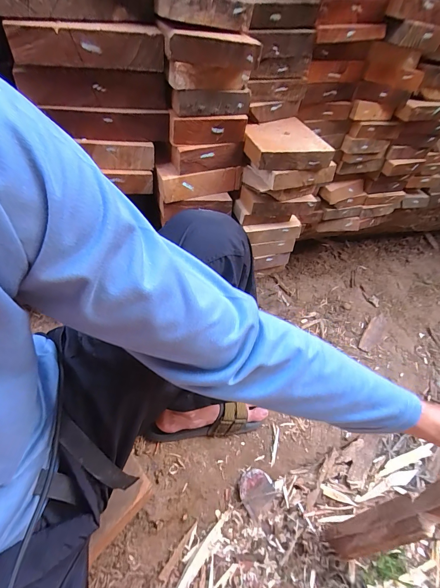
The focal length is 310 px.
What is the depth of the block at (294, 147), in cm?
51.8
